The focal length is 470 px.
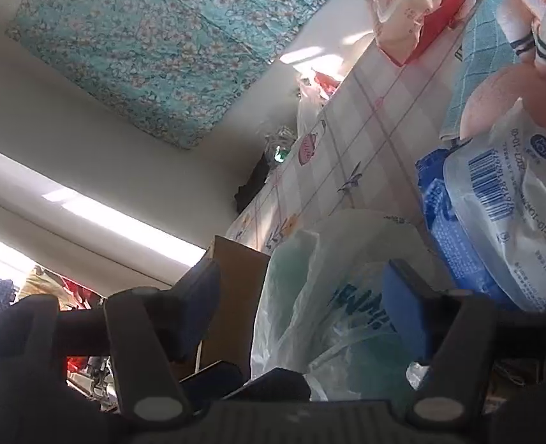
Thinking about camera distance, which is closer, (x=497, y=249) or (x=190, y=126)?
(x=497, y=249)

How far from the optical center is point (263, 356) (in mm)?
331

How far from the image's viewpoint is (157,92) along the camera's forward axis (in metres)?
2.072

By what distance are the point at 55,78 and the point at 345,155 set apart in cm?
194.1

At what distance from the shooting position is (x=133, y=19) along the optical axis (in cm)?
188.7

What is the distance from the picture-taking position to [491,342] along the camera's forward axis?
0.242 feet

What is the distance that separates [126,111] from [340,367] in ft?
6.927

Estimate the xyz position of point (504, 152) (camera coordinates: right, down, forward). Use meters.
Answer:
(0.106, -0.030, 0.201)

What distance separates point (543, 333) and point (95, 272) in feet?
6.721

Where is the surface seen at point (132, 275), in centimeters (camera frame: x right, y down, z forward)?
(-61.0, 24.3, 202.0)

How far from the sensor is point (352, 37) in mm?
1939

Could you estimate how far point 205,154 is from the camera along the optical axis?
230.8cm

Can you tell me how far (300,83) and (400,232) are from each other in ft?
5.941

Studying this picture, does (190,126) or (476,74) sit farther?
(190,126)

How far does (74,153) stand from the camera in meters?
1.900

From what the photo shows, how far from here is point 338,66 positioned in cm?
202.7

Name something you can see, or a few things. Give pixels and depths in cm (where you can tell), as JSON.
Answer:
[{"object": "tissue pack", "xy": [515, 228], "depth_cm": 20.4}, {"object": "pink plush toy", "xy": [508, 97]}, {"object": "plastic bag", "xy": [330, 291], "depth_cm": 32.7}]

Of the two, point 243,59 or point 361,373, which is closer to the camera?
point 361,373
